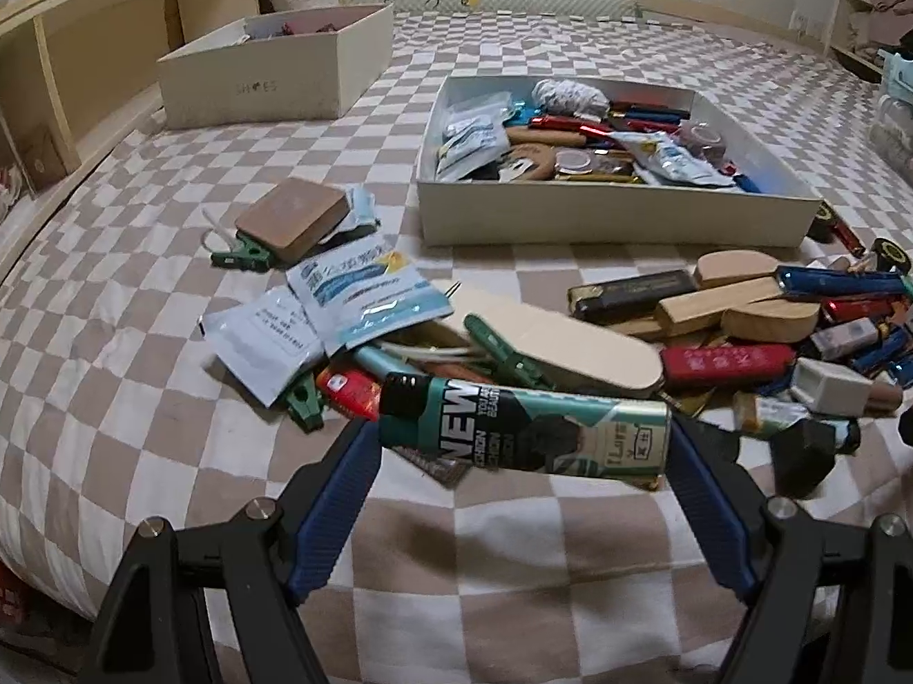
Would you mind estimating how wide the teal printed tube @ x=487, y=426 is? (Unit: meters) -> 0.021 m.
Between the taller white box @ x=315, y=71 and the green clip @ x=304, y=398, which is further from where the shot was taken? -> The taller white box.
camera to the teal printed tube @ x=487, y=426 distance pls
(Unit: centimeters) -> 10.8 cm.
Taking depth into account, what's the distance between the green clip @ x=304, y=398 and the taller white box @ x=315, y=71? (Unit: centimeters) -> 42.6 cm.
